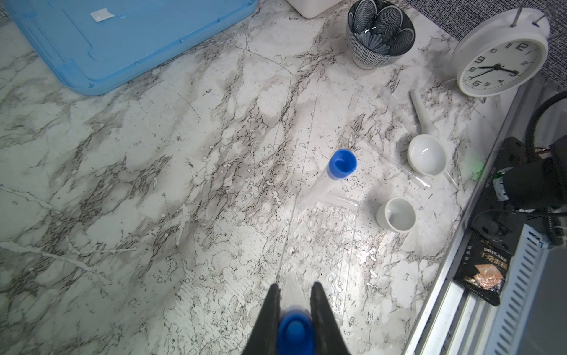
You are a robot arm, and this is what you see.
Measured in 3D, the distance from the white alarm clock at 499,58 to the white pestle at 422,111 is 12.8cm.
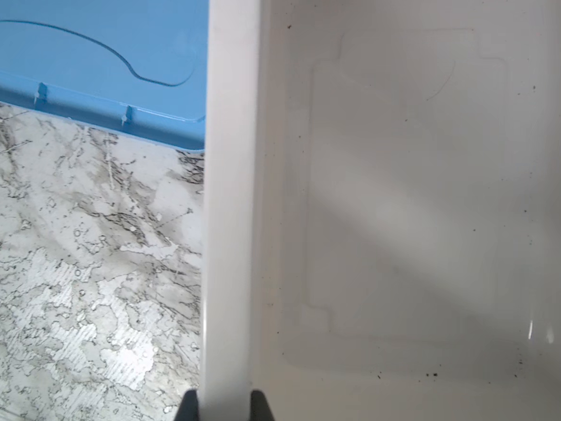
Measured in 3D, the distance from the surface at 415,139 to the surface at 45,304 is 31.1cm.
